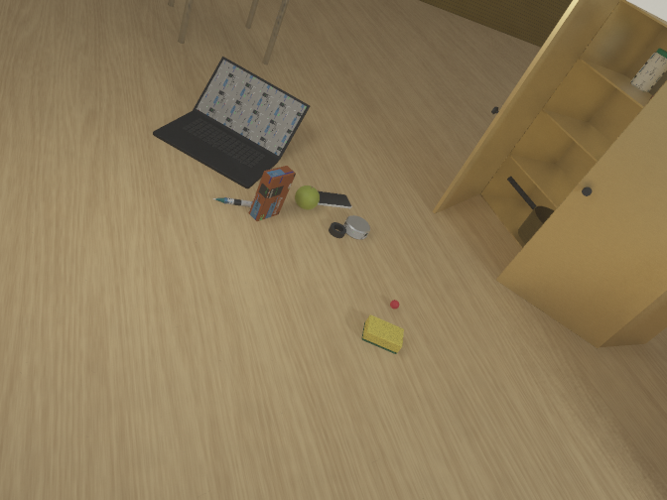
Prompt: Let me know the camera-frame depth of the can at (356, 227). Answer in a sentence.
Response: It's about 5.2 ft away.

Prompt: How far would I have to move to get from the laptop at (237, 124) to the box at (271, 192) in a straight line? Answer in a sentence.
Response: It comes to 1.5 ft.

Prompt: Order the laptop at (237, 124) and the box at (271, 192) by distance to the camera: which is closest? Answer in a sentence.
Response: The box is nearer.

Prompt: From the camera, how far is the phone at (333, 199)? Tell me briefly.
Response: Around 5.6 ft.

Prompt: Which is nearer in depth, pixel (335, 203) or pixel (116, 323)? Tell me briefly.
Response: Pixel (116, 323).

